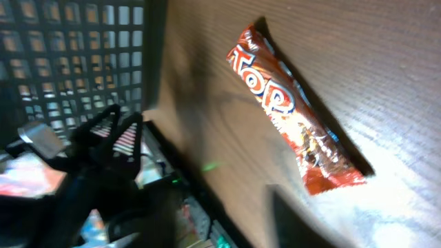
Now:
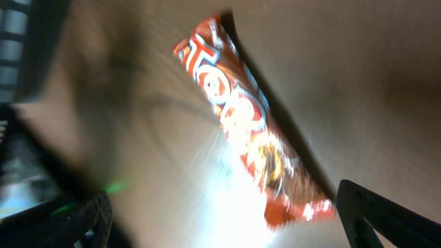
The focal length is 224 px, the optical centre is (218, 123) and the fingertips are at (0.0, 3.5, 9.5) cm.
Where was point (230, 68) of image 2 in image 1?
[263, 67]
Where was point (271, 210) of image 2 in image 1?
[310, 181]
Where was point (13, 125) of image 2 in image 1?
[139, 126]
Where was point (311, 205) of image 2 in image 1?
[342, 176]
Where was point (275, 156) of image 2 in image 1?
[308, 133]
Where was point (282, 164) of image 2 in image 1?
[315, 141]
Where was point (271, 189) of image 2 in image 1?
[310, 164]
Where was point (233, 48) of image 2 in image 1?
[270, 47]
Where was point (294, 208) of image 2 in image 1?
[329, 179]
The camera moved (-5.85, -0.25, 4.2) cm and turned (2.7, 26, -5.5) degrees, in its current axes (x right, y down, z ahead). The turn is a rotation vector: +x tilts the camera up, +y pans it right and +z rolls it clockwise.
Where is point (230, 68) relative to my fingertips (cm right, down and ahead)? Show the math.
In image 1: (263, 67)
Lens distortion: small
Corrected for the turn = (263, 67) rotated by (-2.7, -26, 5.5) degrees = (164, 77)
Parallax in x = 164 - 230 = -66 px
Pixels from centre = 164 - 218 = -54 px
Depth = (focal length · move right - pixels from centre · move ahead) / parallax = (224 · (-5.85) - (-54) · 4.2) / (-66) = (-1310.4 - (-226.8)) / (-66) = -1083.6 / (-66) = 16.4 cm
Right of the camera = (x - centre x) · depth / focal length = (230 - 218) · 16.4 / 224 = 0.9 cm
Down from the camera = (y - centre y) · depth / focal length = (68 - 123) · 16.4 / 224 = -4.0 cm
From the fingertips = (right, down, depth) - fingertips = (0.9, -4.0, 16.4) - (0.0, 3.5, 9.5) = (0.9, -7.5, 6.9) cm
Between the fingers? no
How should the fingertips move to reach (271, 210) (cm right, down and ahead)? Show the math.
In image 1: (310, 181)
Lens distortion: small
Corrected for the turn = (310, 181) rotated by (-2.7, -26, 5.5) degrees = (198, 191)
Parallax in x = 198 - 271 = -73 px
Pixels from centre = 198 - 218 = -20 px
Depth = (focal length · move right - pixels from centre · move ahead) / parallax = (224 · (-5.85) - (-20) · 4.2) / (-73) = (-1310.4 - (-84)) / (-73) = -1226.4 / (-73) = 16.8 cm
Right of the camera = (x - centre x) · depth / focal length = (271 - 218) · 16.8 / 224 = 4.0 cm
Down from the camera = (y - centre y) · depth / focal length = (210 - 123) · 16.8 / 224 = 6.5 cm
From the fingertips = (right, down, depth) - fingertips = (4.0, 6.5, 16.8) - (0.0, 3.5, 9.5) = (4.0, 3.0, 7.3) cm
Between the fingers? no
